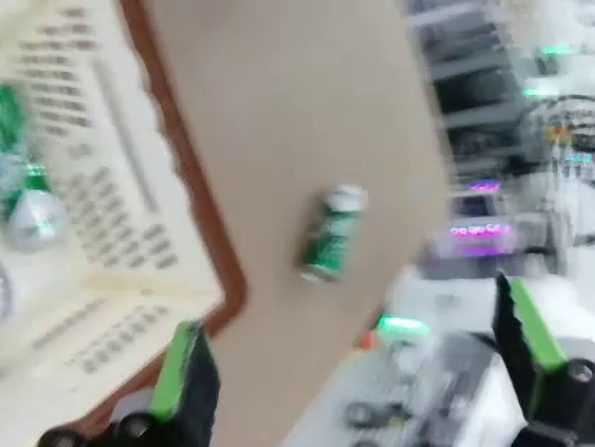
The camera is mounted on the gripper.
Compared to 10 centimetres, is the green can wider? (yes/no)
No
How much length does the green can have? Tell me briefly.
around 14 centimetres
camera to the basket distance pls
Tell me briefly.
31 centimetres from the camera.
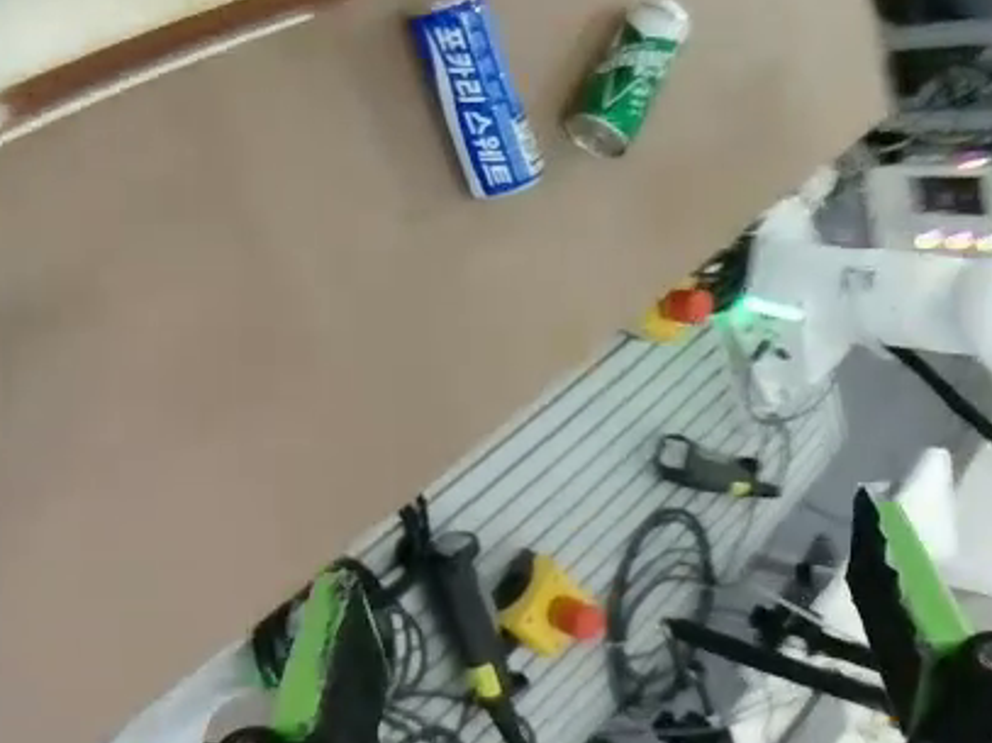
camera to the blue can near (478, 96) distance pls
Tell me briefly.
56 centimetres from the camera.
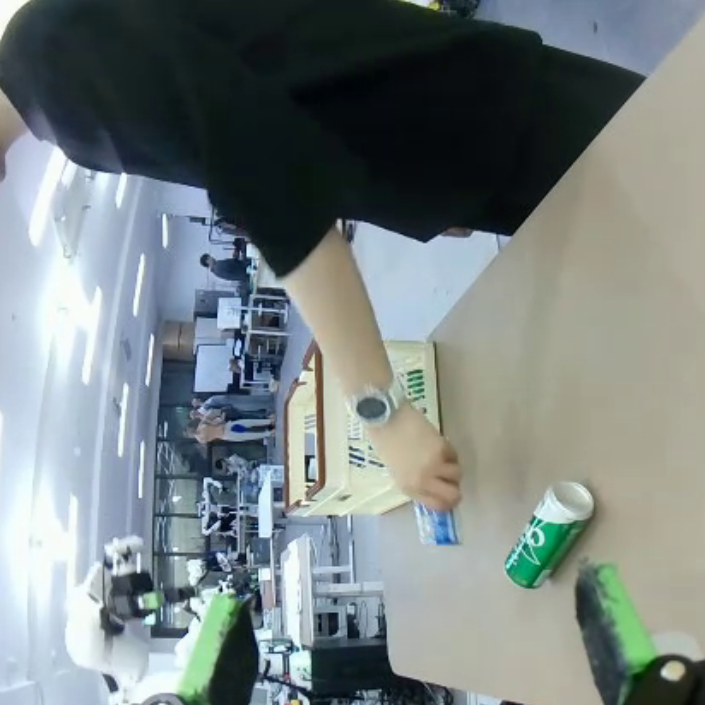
camera to the green can distance pls
Tell me briefly.
61 centimetres from the camera.
